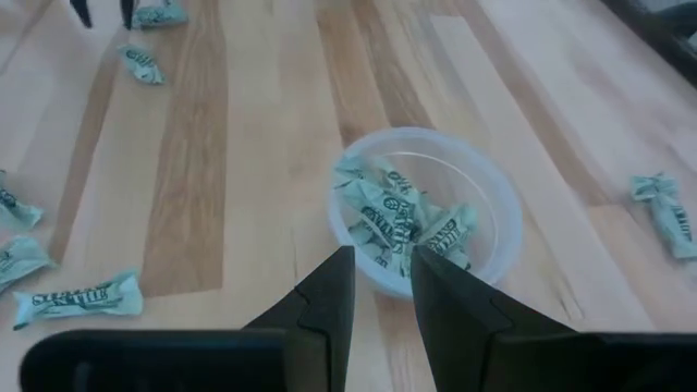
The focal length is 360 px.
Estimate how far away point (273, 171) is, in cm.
25.8
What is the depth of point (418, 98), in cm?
32.3
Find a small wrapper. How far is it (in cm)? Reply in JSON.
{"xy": [138, 60], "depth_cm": 29.7}
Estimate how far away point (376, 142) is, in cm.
21.3
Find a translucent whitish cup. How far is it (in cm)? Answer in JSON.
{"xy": [449, 170], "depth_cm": 22.8}
